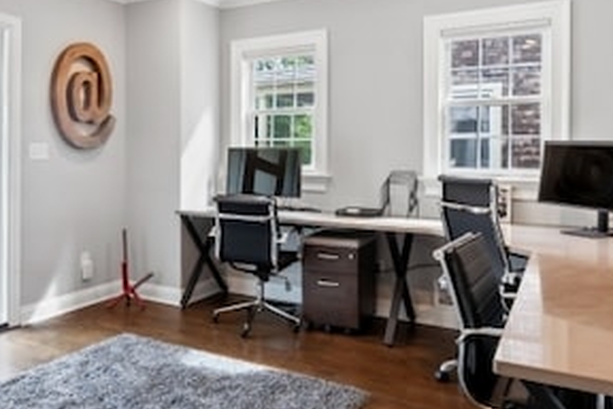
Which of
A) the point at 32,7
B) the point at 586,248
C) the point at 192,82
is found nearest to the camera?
the point at 586,248

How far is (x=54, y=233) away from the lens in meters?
4.25

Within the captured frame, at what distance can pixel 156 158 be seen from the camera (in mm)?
4759

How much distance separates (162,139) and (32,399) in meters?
2.34

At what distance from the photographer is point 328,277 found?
417 centimetres

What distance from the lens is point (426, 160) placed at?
173 inches

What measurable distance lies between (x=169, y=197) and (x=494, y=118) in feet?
7.86

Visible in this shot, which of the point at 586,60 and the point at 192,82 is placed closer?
the point at 586,60

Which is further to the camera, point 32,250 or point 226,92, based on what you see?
point 226,92

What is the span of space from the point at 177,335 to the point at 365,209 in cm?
156

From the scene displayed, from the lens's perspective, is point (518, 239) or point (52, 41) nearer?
point (518, 239)

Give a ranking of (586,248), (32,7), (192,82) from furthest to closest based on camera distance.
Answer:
(192,82) → (32,7) → (586,248)

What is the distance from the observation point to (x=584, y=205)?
3.49 meters

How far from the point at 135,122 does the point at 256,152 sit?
3.55ft

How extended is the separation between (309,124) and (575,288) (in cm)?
284

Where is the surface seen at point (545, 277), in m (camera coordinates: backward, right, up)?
(-2.48, 0.87, -0.26)

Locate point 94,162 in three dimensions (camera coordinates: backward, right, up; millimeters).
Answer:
(-4587, -1640, 320)

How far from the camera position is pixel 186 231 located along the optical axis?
15.6ft

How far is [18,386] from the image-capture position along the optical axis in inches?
118

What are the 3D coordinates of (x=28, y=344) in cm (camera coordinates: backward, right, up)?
(-367, -170, -85)

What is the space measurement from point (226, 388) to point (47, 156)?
7.00 ft

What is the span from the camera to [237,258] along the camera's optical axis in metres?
4.20

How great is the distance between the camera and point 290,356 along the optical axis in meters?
3.69
